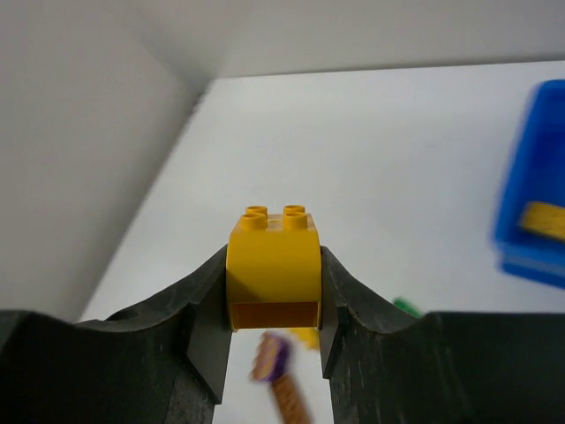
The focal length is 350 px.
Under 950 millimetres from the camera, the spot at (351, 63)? yes
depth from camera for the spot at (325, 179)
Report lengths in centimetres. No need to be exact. Close to 55 centimetres.
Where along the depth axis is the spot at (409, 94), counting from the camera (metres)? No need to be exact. Looks like 0.54 metres.
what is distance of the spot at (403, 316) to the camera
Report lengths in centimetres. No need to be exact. 8 centimetres, roughly.
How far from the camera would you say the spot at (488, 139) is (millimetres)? It's about 451 millimetres away.
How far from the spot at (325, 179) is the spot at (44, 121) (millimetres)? ~556 millimetres
